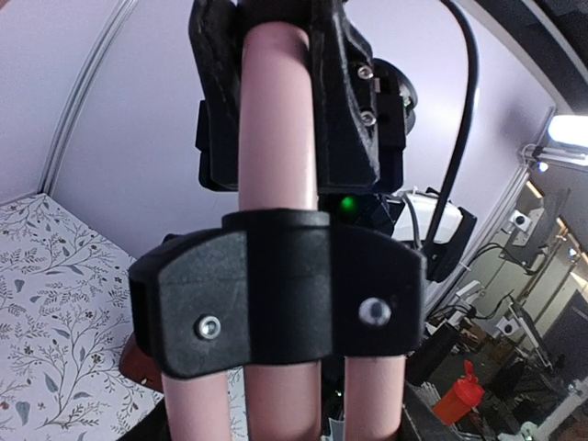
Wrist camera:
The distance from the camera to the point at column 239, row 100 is 8.5 cm.
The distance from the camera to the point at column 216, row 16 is 6.7 cm.
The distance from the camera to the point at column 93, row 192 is 65.8 cm.
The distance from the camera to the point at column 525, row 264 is 57.0 cm.
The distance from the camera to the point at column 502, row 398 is 234.3 cm.
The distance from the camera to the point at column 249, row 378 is 6.3 cm.
